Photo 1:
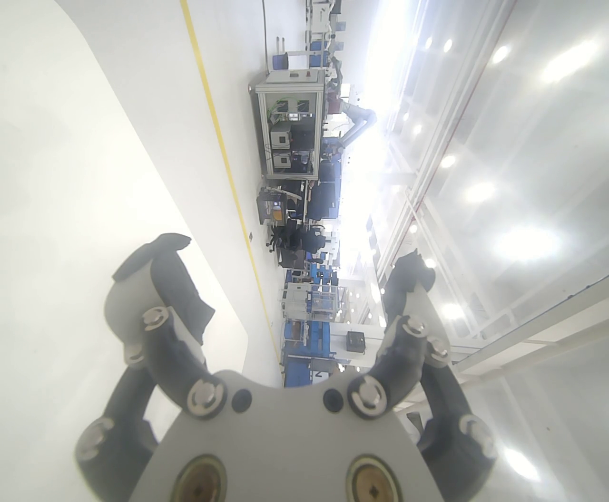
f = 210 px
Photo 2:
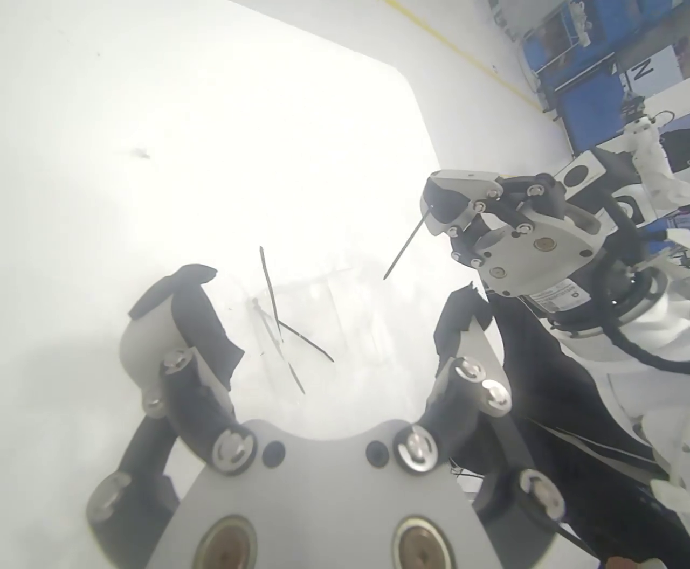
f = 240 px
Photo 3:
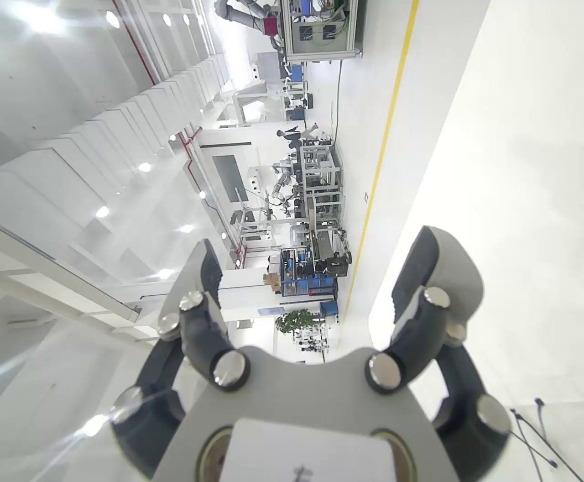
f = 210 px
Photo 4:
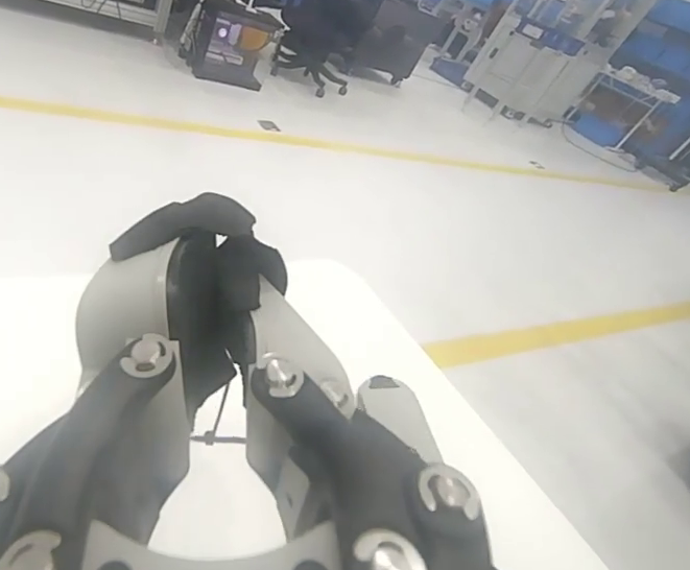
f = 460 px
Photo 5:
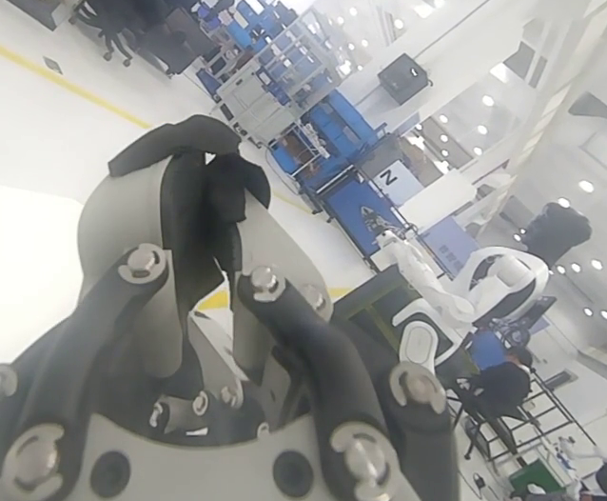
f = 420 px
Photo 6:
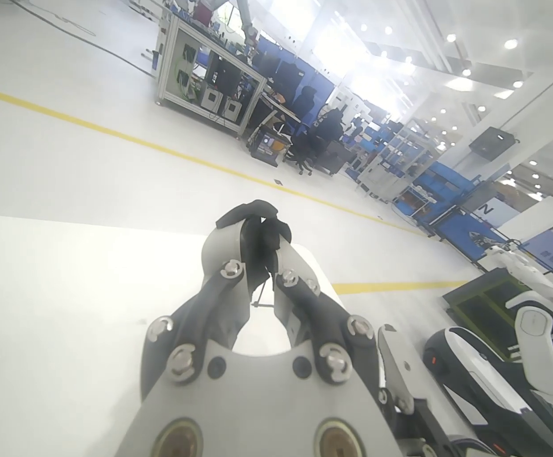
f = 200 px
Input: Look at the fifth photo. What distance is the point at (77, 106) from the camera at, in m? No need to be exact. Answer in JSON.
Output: {"estimate_m": 2.2}
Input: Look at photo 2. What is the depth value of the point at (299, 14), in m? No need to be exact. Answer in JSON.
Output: {"estimate_m": 1.3}
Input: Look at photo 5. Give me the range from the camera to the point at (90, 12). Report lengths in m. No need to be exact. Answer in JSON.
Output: {"estimate_m": 3.1}
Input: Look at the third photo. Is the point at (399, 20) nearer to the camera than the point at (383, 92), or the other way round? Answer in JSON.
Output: {"estimate": "point at (399, 20)"}
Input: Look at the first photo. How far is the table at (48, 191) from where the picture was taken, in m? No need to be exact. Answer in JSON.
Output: {"estimate_m": 0.2}
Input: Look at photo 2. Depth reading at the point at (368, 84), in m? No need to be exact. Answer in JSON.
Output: {"estimate_m": 0.4}
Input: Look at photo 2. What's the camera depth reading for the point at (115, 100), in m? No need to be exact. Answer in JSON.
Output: {"estimate_m": 0.2}
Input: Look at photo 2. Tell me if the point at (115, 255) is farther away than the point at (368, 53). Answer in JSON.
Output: {"estimate": false}
